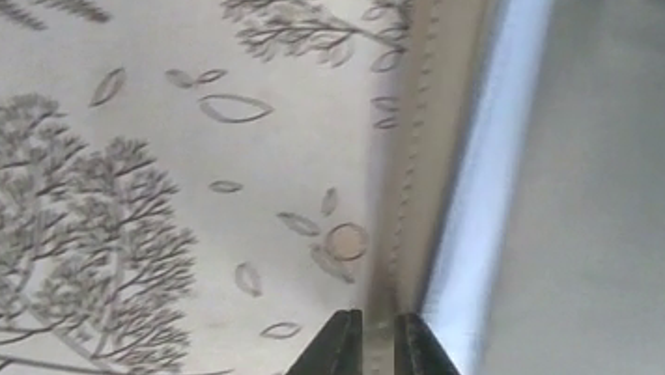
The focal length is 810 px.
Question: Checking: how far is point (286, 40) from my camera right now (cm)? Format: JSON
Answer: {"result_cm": 13.8}

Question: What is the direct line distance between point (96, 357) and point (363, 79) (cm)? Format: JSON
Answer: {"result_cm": 7.1}

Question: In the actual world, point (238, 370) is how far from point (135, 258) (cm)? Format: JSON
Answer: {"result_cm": 3.0}

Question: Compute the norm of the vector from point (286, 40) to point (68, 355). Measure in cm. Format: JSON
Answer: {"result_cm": 7.0}

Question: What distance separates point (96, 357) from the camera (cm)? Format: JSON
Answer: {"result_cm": 15.0}

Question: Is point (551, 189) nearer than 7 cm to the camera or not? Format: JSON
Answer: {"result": false}

